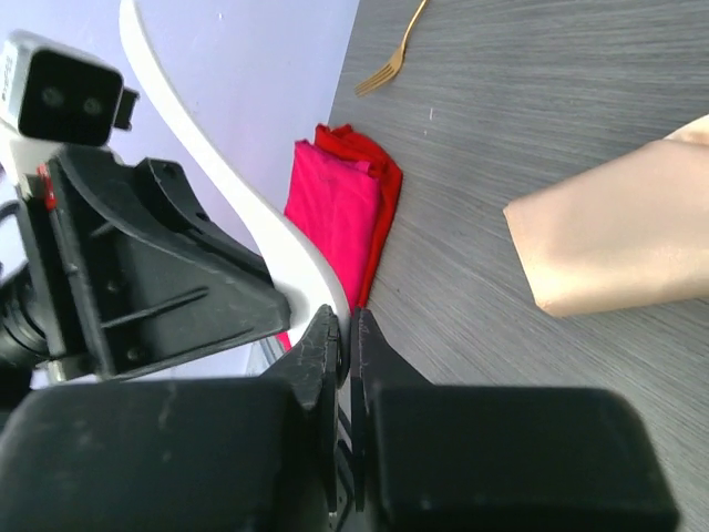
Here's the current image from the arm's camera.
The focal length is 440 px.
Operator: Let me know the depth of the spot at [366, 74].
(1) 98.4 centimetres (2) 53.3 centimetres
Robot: 2
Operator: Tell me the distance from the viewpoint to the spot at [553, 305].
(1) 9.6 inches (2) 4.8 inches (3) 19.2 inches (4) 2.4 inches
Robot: 1
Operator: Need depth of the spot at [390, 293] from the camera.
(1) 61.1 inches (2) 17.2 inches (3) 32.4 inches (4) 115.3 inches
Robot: 2
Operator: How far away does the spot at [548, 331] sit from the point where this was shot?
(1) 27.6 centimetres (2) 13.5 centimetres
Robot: 1
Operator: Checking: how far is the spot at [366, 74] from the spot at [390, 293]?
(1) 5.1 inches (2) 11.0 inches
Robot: 2
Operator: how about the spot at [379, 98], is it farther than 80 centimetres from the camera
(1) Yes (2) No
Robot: 2
